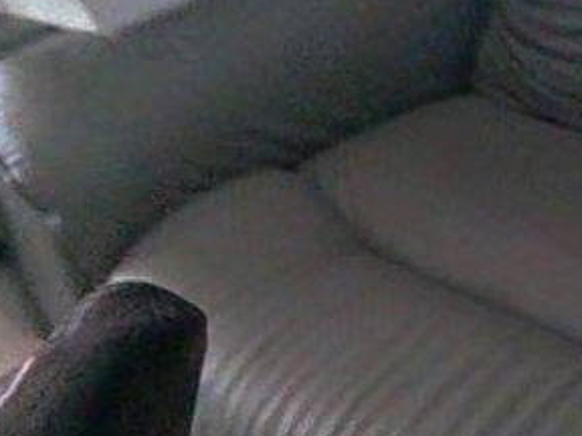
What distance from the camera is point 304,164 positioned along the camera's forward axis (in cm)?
88.3

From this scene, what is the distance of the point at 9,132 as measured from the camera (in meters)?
0.790

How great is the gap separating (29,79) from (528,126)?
0.502 metres

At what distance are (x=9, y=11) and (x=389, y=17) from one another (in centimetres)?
43.0

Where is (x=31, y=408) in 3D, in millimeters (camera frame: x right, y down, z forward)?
(-22, 16, 72)

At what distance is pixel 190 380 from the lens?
0.100 meters

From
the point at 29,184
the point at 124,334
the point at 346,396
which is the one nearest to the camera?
the point at 124,334

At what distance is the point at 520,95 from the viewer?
918 millimetres

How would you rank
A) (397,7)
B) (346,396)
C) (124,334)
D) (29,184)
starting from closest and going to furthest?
(124,334), (346,396), (29,184), (397,7)

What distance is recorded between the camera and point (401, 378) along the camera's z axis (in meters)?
0.578

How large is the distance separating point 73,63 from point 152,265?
0.738 feet

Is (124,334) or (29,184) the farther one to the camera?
(29,184)

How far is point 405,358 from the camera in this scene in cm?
59.4

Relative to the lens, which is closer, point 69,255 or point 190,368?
point 190,368

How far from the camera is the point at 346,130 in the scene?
91.9 cm

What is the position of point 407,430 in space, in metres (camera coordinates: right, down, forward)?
(0.077, 0.142, 0.539)

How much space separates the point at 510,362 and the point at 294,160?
38.5 centimetres

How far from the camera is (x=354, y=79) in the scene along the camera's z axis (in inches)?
36.04

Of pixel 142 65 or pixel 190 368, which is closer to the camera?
pixel 190 368

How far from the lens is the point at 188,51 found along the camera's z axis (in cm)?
85.6

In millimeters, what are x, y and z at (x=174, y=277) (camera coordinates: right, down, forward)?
(-96, 52, 723)

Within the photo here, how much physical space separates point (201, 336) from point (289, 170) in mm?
775
